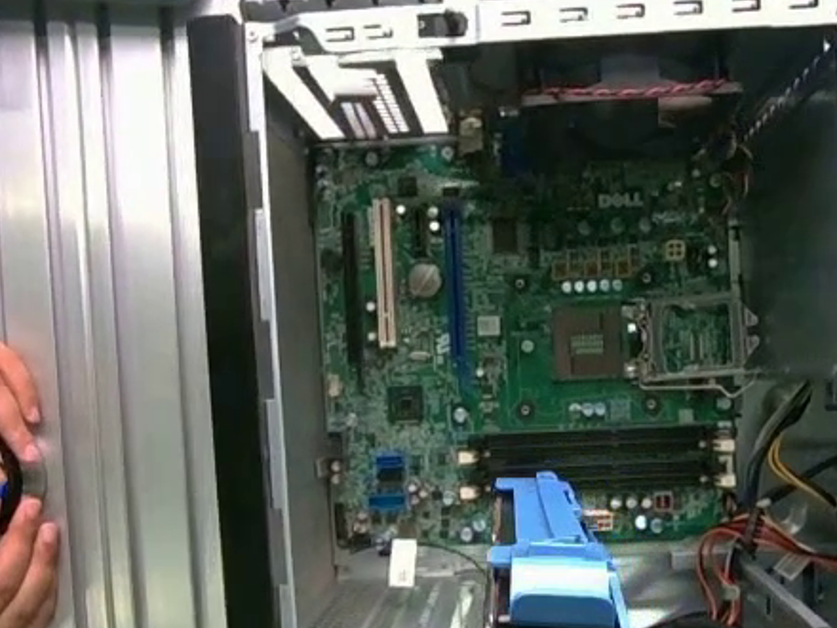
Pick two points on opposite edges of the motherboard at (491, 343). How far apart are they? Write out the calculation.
True span ≈ 24.6 cm
Endpoints: (324, 347), (747, 338)
Apparent span = √((747 − 324)² + (347 − 338)²) = 423 px
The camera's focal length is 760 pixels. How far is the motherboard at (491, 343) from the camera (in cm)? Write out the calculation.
Depth = focal length × true span / apparent span = 760 × 24.6 / 423 = 44.2 cm
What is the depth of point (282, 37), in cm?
30.0
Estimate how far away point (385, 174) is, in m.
0.45
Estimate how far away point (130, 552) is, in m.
0.48
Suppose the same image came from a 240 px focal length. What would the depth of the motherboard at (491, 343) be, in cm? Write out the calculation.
Depth = focal length × true span / apparent span = 240 × 24.6 / 423 = 14.0 cm
